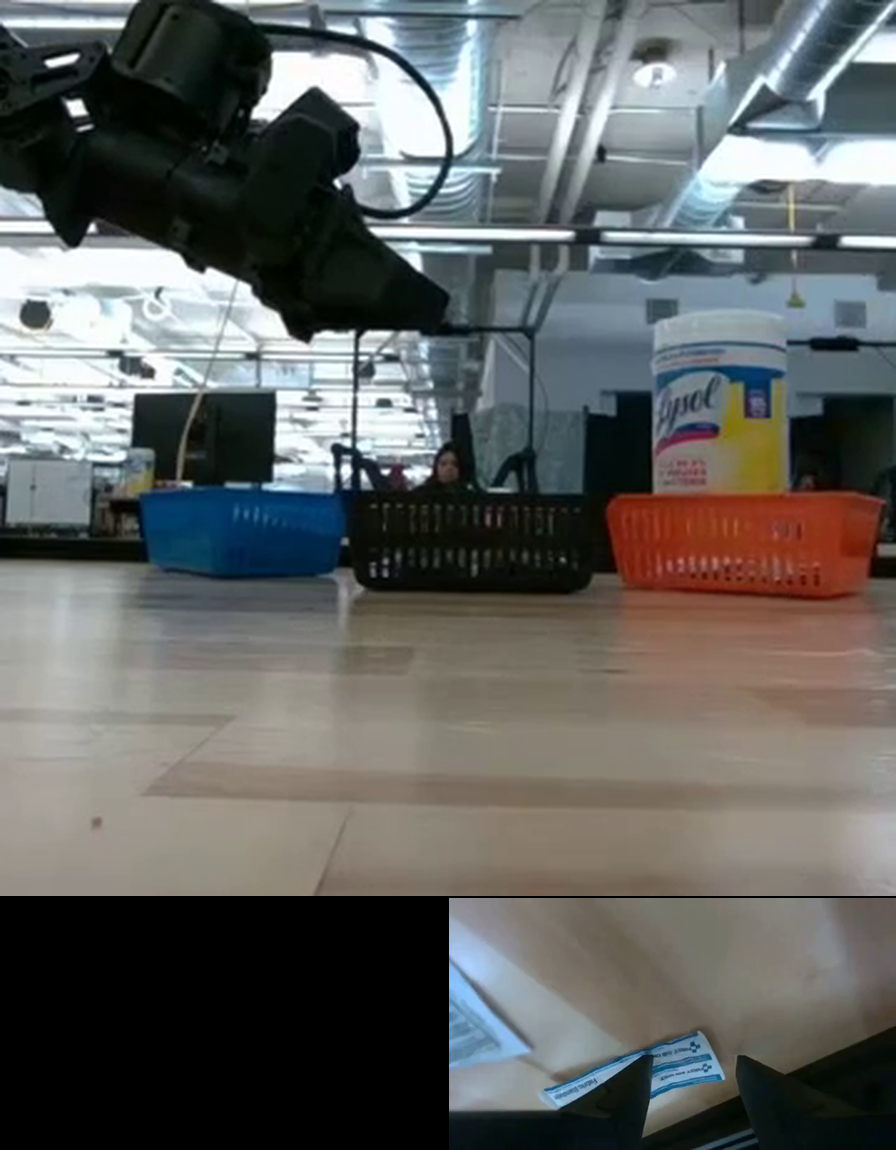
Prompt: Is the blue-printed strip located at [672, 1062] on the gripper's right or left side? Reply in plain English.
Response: Going by the photo, left.

